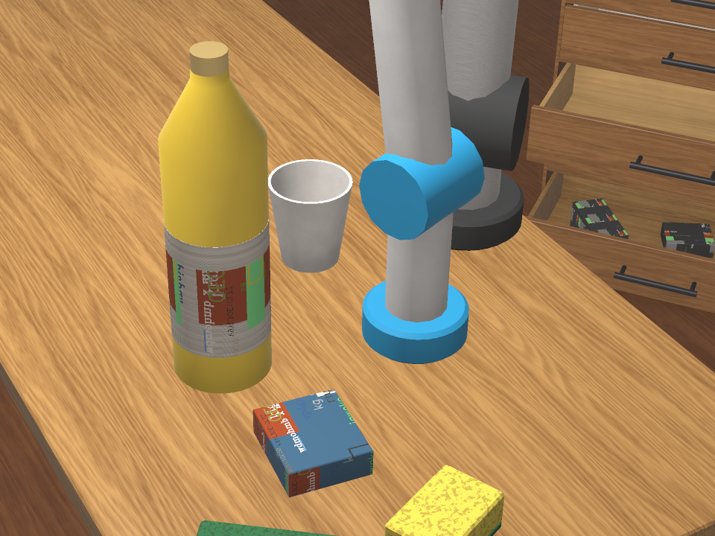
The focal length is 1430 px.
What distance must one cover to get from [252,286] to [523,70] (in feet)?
6.878

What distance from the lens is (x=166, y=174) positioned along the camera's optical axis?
1150 mm

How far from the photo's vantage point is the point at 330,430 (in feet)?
3.871

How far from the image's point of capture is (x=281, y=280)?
139.9 centimetres

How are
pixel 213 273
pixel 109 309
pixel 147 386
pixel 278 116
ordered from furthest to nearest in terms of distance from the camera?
pixel 278 116, pixel 109 309, pixel 147 386, pixel 213 273

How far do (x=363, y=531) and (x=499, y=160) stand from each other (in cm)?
43.3

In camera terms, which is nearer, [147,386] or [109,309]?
[147,386]

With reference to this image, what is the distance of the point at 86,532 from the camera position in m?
2.014

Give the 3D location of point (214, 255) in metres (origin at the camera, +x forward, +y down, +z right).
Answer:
(1.173, -0.010, -0.117)

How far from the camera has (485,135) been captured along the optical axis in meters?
1.378

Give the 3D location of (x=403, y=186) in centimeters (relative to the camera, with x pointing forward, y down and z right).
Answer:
(119.6, -6.8, 3.8)

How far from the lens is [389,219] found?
122.5 cm

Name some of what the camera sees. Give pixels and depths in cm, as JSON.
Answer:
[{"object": "box", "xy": [312, 442], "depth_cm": 116.8}]

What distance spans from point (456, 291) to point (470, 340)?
0.047 meters

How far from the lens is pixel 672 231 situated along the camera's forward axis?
260.3cm

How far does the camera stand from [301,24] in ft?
11.057

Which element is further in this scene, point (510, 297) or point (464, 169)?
point (510, 297)

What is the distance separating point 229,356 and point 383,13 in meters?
0.323
